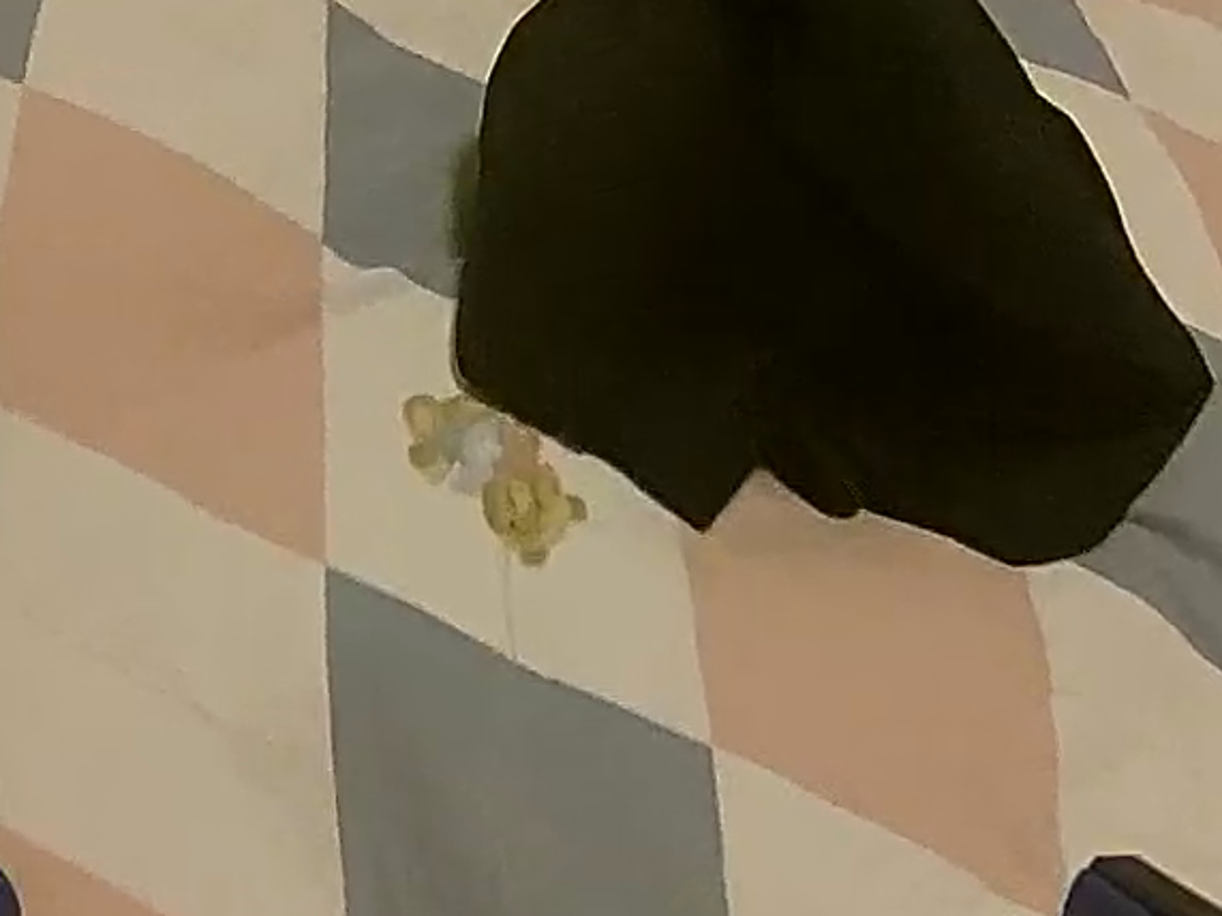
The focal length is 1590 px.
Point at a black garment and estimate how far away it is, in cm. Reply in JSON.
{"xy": [784, 215], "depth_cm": 50.0}
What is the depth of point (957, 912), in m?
0.485
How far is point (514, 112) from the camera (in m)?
0.566
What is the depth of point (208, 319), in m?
0.561
